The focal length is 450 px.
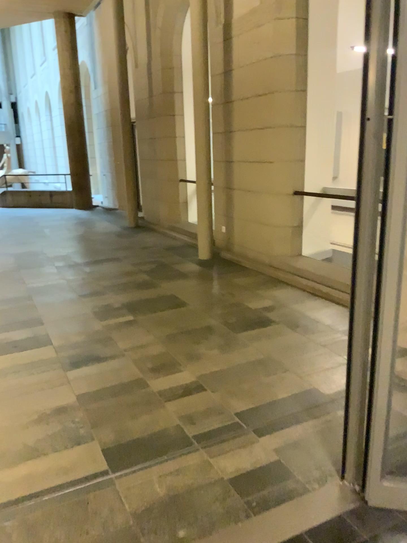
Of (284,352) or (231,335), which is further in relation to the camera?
(231,335)

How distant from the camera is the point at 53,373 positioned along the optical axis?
3.15m

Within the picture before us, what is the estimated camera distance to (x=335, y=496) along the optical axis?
196 cm

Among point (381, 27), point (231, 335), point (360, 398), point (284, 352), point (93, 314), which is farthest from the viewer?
point (93, 314)

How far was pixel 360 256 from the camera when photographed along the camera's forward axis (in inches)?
69.2

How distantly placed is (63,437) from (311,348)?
187 centimetres

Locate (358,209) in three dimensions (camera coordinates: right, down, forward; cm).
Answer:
(59, -21, 171)

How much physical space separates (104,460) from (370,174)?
1798 mm

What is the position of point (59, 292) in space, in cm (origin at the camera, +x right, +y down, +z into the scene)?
(-153, 29, 485)

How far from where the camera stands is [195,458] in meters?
2.23

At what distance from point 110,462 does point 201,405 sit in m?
0.67

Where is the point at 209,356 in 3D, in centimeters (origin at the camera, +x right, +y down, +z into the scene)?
(5, 67, 333)

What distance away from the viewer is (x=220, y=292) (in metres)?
4.66

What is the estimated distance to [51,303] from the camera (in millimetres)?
4570

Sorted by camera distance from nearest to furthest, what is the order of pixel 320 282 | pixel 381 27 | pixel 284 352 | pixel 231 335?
pixel 381 27, pixel 284 352, pixel 231 335, pixel 320 282

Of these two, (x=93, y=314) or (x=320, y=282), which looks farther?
(x=320, y=282)

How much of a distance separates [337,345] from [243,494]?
176cm

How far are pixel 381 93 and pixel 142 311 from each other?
121 inches

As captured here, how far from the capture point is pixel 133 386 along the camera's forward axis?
9.67 feet

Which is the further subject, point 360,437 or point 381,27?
point 360,437

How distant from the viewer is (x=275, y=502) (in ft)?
6.32

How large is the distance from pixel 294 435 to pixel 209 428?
453 mm

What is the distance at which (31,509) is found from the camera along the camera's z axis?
6.39 ft
